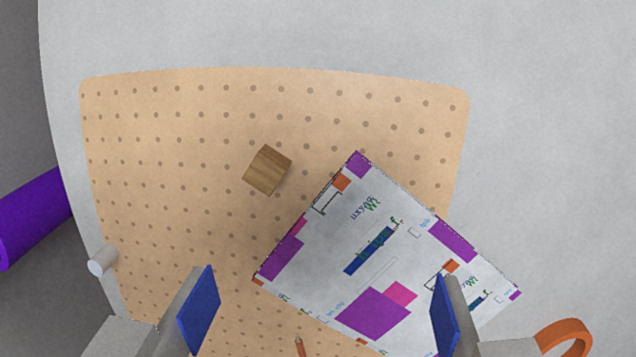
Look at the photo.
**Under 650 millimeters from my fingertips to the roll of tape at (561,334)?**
Yes.

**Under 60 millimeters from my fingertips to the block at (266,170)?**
No.

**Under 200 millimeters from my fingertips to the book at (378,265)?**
Yes.

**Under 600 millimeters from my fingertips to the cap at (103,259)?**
Yes.

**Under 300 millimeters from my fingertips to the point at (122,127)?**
Yes.

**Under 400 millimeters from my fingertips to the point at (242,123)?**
Yes.

